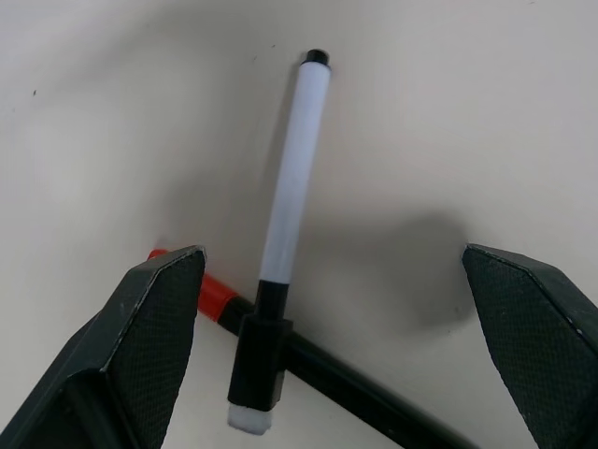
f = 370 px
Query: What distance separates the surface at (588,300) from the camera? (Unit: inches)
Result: 2.6 inches
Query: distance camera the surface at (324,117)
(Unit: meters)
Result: 0.109 meters
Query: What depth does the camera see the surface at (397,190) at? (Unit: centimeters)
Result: 10.4 centimeters
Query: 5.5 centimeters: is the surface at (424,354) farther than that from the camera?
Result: yes
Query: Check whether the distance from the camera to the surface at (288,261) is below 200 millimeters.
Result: yes
